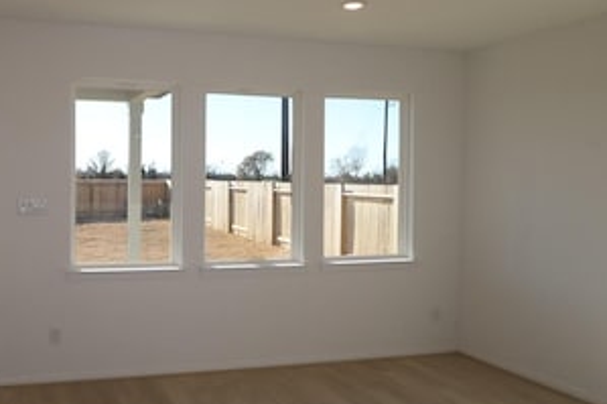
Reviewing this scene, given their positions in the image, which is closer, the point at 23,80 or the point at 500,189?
the point at 23,80

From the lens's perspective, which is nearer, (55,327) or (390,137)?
(55,327)

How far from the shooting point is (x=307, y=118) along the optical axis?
519cm

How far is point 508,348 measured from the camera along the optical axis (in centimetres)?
546

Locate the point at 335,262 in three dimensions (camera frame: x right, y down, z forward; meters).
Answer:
(0.24, 0.53, 5.34)

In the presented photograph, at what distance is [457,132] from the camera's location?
585 centimetres

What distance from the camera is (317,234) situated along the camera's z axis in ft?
17.3

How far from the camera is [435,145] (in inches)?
227

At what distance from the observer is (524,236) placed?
5311 mm

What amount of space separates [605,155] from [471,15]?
53.7 inches

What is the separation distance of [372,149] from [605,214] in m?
1.85

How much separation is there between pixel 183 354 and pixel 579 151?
338 centimetres

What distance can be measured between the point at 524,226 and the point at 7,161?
418cm

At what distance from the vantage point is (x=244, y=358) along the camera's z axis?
496cm

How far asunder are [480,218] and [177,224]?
108 inches

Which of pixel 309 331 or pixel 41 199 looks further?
pixel 309 331

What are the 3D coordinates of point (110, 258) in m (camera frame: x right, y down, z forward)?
(-1.57, 0.47, 4.57)

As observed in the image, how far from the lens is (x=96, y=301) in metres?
4.38

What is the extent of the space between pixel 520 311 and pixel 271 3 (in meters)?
3.27

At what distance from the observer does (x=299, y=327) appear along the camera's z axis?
17.0 ft

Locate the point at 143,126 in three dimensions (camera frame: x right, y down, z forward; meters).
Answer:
(-1.33, -0.62, 4.65)
